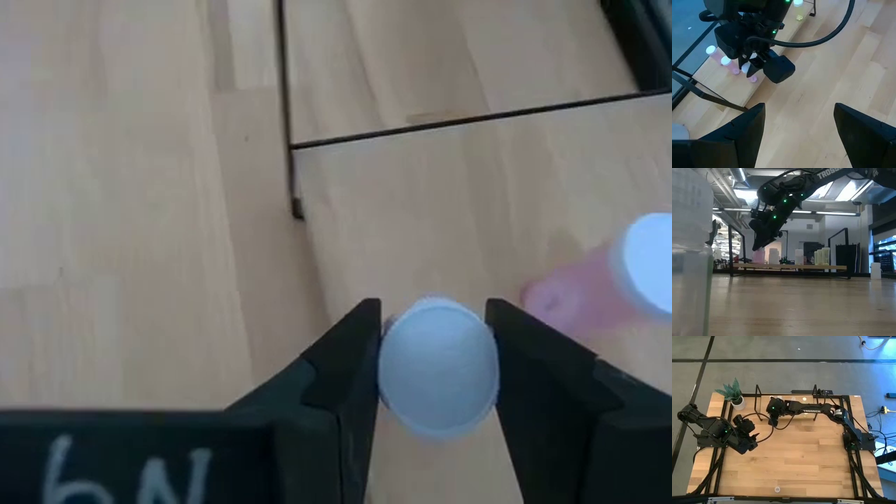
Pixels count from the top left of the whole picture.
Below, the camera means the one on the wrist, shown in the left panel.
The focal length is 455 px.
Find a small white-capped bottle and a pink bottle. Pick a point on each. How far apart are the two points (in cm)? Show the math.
Small white-capped bottle: at (434, 367), depth ≈ 9.1 cm
Pink bottle: at (670, 272), depth ≈ 11.0 cm
Gap across the image ≈ 6.2 cm
Depth gap = 11.0 - 9.1 = 1.9 cm
Straight-line distance = √(gap across the image² + depth gap²) = √(6.2² + 1.9²) = 6.5 cm
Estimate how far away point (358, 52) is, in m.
0.247
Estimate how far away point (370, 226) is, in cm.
16.7
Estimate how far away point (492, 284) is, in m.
0.168
